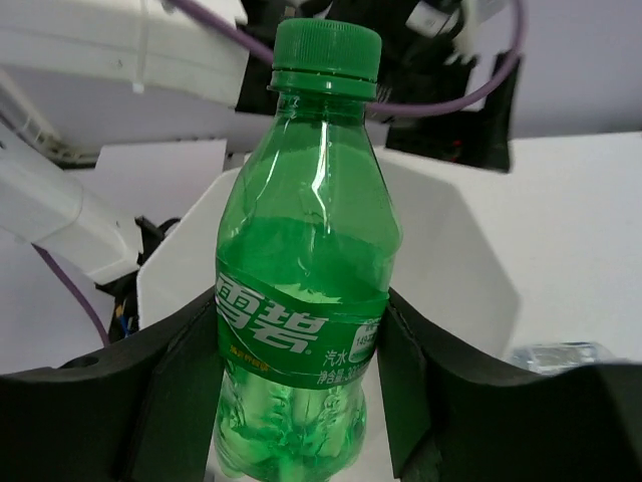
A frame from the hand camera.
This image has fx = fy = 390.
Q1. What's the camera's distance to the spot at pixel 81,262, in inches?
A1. 14.5 in

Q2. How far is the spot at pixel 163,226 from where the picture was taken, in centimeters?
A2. 57.3 cm

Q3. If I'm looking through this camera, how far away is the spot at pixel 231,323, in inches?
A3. 4.3 in

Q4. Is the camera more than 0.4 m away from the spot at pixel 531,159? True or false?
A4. True

